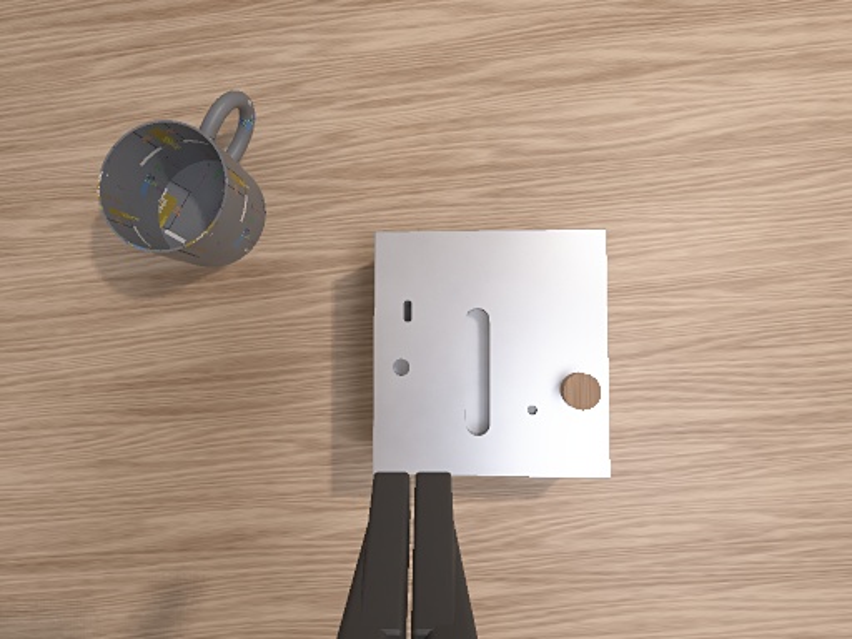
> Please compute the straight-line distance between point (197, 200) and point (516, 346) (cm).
24
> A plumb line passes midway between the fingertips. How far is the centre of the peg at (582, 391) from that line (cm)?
7
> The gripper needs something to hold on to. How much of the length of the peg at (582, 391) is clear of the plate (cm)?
1
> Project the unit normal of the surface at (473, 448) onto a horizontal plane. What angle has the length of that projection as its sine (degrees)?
0
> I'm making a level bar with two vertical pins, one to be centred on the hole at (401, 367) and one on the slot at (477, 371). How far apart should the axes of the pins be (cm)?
4
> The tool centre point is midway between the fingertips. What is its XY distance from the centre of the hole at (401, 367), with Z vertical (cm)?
3
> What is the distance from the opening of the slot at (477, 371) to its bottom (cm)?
1
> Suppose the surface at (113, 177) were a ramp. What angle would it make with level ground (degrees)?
90
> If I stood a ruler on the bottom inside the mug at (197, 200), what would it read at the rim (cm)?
6
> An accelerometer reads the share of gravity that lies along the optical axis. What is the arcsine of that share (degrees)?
85
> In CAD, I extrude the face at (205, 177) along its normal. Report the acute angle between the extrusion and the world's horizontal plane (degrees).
90
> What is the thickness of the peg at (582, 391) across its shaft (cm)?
2
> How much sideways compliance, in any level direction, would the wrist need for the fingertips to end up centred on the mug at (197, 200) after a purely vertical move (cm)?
20
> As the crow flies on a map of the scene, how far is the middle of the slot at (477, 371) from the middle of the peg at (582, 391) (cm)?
5
